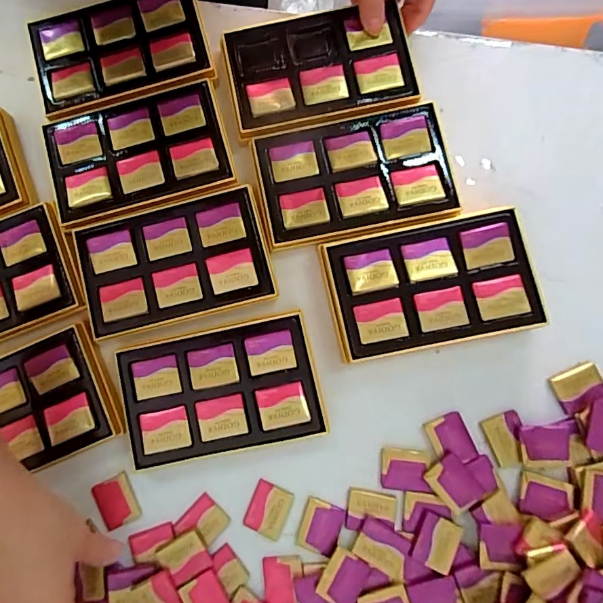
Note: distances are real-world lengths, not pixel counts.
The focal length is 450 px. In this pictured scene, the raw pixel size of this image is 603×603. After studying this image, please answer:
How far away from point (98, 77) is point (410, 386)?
398 mm

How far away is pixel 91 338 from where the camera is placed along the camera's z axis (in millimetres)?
374

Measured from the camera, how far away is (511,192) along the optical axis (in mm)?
445

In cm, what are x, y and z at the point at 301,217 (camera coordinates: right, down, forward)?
(-0.3, -7.5, 38.9)

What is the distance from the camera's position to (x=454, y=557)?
0.422 metres

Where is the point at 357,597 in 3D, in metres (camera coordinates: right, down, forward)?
(0.038, 0.234, 0.410)

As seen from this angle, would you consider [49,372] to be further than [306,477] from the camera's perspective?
No

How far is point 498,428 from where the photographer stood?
0.431 m

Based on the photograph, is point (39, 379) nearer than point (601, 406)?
Yes

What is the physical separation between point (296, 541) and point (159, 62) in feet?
1.442

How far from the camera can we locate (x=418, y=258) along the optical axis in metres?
0.401

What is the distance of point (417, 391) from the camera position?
43.1 centimetres

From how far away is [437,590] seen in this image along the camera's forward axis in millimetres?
417

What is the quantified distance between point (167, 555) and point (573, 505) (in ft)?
1.094

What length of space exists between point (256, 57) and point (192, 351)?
0.276m

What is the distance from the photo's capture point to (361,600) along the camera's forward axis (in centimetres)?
41.3

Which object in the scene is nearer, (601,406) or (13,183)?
(13,183)

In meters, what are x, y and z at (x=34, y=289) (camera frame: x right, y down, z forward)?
(-0.236, -0.011, 0.365)

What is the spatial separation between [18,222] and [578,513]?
0.522m

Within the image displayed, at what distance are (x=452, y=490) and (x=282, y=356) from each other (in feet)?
0.579

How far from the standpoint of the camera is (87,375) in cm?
37.2
